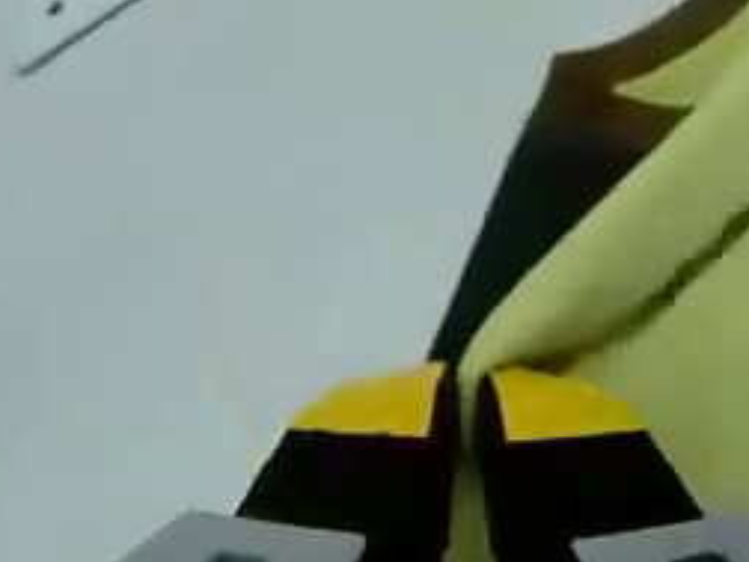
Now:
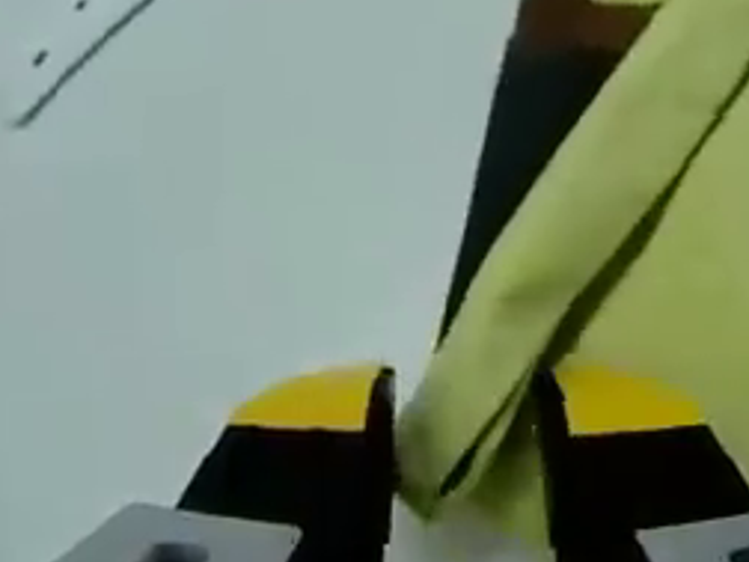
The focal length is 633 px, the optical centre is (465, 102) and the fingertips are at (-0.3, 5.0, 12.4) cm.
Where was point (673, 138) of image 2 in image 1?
[687, 241]
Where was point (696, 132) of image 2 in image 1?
[710, 240]
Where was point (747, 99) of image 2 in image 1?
out of view
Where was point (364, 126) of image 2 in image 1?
[373, 168]
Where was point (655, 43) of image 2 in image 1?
[682, 144]
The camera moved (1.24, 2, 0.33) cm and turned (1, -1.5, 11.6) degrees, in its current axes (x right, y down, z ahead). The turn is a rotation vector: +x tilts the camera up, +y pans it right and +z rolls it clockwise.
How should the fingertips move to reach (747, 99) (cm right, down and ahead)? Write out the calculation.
Match in image 1: out of view, so can't triangulate
Depth ≈ 15.1 cm
Right of the camera ≈ 7.3 cm
Down from the camera ≈ -0.1 cm
Offset = (right, down, depth) − fingertips = (7.3, -0.1, 15.1) − (-0.3, 5.0, 12.4) = (7.6, -5.1, 2.7) cm
Between the fingers? no
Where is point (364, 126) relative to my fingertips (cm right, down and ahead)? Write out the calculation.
Match in image 1: (373, 168)
Lens distortion: small
With the camera's turn undone = (373, 168) rotated by (-1, 1.5, -11.6) degrees = (406, 194)
Parallax in y = 194 − 126 = 68 px
Pixels from centre = 194 − 102 = 92 px
Depth = (focal length × move down − pixels from centre × move ahead) / parallax = (633 × 2 − 92 × 0.33) / 68 = (1266 − 30.36) / 68 = 1235.64 / 68 = 18.2 cm
Right of the camera = (x − centre x) × depth / focal length = (364 − 465) × 18.2 / 633 = -2.9 cm
Down from the camera = (y − centre y) × depth / focal length = (126 − 102) × 18.2 / 633 = 0.7 cm
Offset = (right, down, depth) − fingertips = (-2.9, 0.7, 18.2) − (-0.3, 5.0, 12.4) = (-2.6, -4.3, 5.8) cm
Between the fingers? no
